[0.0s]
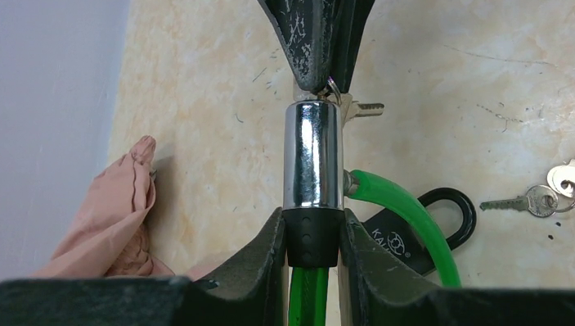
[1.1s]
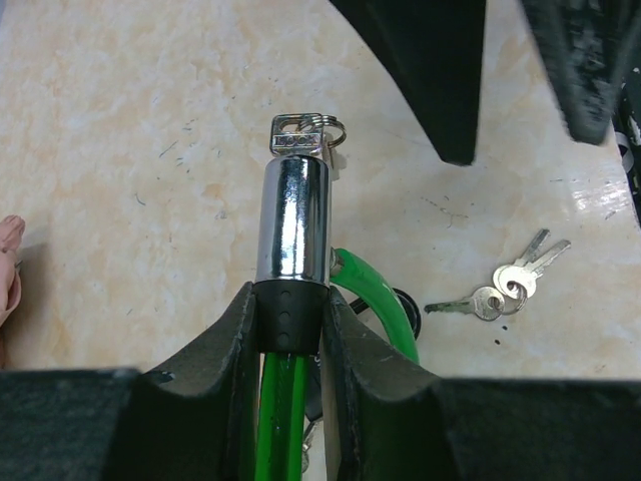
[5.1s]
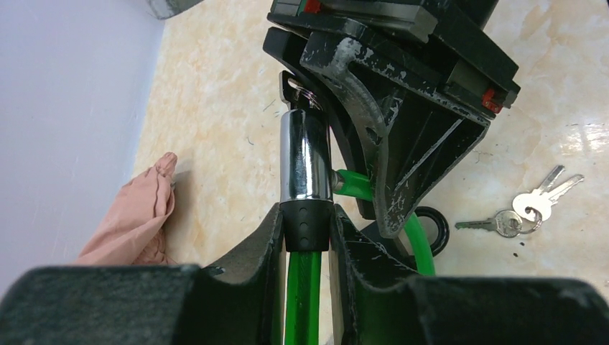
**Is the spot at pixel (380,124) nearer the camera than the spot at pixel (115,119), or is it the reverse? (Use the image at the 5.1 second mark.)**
The spot at pixel (380,124).

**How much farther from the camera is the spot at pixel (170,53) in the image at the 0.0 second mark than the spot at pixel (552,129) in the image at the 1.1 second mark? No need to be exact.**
30 centimetres.

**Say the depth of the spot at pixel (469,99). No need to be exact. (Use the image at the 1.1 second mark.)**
About 16 centimetres.

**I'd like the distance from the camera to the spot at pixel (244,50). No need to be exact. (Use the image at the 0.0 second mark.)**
About 44 centimetres.

